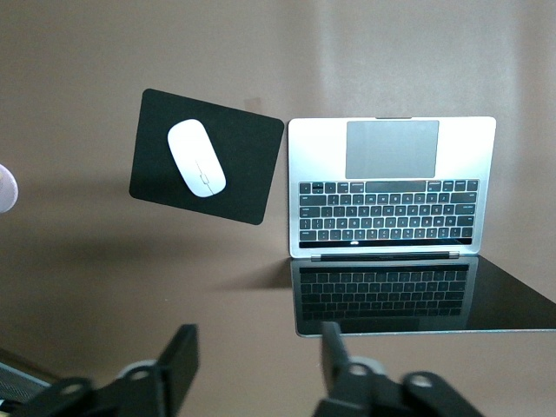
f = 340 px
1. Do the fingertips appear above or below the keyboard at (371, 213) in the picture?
below
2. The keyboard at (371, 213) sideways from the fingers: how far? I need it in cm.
right: 14.7 cm
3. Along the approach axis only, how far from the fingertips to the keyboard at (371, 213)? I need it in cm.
about 35.1 cm
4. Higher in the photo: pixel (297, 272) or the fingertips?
pixel (297, 272)
